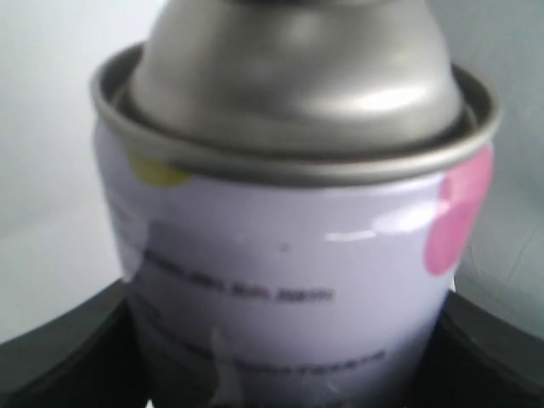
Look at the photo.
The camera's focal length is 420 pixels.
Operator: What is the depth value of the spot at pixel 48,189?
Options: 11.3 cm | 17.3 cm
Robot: 17.3 cm
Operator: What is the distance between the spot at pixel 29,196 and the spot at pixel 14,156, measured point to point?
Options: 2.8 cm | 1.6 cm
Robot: 1.6 cm
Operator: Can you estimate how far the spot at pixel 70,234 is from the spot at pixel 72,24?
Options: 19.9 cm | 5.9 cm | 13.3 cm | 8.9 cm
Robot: 8.9 cm
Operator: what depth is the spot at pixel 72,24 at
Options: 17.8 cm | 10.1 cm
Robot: 17.8 cm
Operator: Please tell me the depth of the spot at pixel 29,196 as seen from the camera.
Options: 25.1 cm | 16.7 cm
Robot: 16.7 cm
